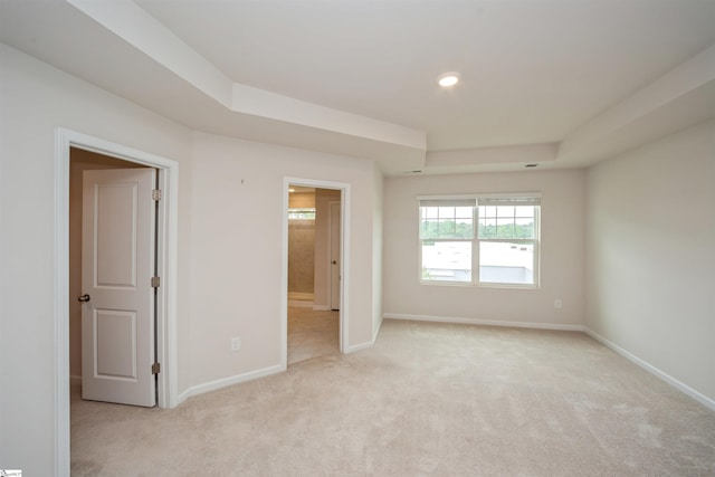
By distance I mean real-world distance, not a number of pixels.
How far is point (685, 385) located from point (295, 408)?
3597 millimetres

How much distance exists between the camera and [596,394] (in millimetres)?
2801

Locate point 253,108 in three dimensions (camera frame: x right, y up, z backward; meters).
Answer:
(-0.84, 1.04, -2.44)

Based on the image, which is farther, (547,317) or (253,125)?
(547,317)

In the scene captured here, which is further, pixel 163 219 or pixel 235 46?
pixel 163 219

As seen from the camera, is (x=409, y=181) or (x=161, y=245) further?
(x=409, y=181)

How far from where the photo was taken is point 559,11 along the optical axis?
1577mm

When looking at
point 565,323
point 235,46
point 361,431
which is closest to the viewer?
point 235,46

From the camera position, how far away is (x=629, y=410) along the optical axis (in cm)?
254

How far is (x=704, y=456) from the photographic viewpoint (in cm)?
201

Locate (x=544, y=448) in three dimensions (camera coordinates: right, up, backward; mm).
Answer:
(1288, -1445, -2086)

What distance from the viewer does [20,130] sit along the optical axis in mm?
1515

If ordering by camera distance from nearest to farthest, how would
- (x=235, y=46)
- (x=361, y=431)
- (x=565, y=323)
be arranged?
(x=235, y=46)
(x=361, y=431)
(x=565, y=323)

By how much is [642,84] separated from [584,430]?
2717 mm

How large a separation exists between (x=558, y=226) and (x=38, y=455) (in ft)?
19.2

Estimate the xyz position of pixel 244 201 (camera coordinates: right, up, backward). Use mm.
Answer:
(-1139, 370, -3045)

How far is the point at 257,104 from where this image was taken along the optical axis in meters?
2.46

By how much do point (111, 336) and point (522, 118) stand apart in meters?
4.37

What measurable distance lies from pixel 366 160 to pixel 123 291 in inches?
114

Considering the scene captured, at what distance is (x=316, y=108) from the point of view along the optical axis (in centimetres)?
276

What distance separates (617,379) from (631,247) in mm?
1551

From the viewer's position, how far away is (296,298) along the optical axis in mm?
6852

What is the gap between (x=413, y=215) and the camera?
205 inches
